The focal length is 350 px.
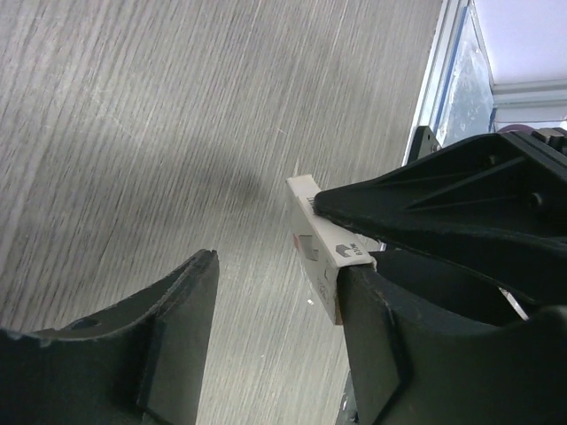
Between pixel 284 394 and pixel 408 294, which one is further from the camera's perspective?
pixel 284 394

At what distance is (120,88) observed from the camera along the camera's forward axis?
13.5cm

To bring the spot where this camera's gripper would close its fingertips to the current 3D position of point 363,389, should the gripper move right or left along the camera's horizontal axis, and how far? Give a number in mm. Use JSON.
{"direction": "right", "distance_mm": 27}

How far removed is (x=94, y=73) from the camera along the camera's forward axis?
0.415 feet

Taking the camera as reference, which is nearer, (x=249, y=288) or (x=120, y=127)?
(x=120, y=127)

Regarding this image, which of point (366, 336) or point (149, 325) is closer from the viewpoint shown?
point (149, 325)

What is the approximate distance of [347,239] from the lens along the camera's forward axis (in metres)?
0.137

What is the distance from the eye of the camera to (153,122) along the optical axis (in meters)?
0.147

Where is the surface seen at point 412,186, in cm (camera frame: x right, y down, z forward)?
(5.4, -1.2, 14.7)

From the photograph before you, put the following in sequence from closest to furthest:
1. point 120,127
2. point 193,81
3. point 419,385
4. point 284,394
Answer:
point 419,385 < point 120,127 < point 193,81 < point 284,394

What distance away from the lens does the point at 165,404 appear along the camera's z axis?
0.081 metres

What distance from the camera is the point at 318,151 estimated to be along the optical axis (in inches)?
9.41

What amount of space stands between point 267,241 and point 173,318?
0.127 meters

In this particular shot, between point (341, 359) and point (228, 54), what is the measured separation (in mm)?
259

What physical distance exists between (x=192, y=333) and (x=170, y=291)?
0.019 meters

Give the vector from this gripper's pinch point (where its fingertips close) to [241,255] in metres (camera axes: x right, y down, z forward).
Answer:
(-0.021, 0.005, 0.048)

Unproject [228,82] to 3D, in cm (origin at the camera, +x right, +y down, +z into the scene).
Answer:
(-2.8, -6.6, 17.3)

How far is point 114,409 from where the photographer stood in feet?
0.204

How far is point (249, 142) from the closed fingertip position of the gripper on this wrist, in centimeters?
7.2

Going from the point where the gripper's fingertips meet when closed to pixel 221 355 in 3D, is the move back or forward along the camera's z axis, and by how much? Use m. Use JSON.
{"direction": "forward", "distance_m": 0.047}

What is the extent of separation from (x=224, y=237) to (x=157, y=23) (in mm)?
103

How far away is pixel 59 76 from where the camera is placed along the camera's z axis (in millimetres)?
119

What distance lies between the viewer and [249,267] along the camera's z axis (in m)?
0.204

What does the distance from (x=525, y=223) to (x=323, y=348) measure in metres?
0.202

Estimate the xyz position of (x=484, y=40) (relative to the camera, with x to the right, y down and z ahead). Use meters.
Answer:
(0.291, -0.253, 0.500)

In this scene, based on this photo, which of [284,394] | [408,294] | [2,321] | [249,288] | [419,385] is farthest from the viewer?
[284,394]

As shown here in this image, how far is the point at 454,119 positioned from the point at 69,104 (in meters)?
0.445
